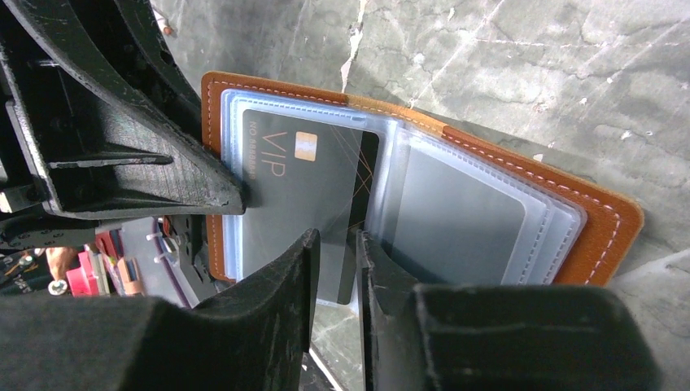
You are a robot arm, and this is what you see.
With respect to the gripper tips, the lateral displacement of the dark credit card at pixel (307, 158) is 1 cm left.
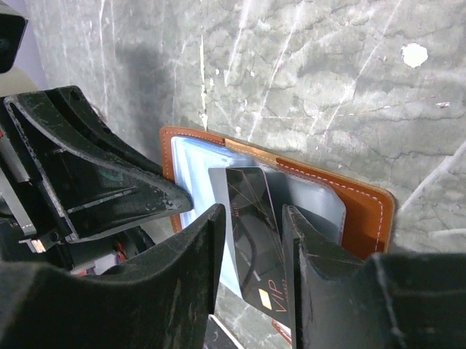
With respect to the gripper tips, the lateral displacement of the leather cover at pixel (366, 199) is 4 cm right.
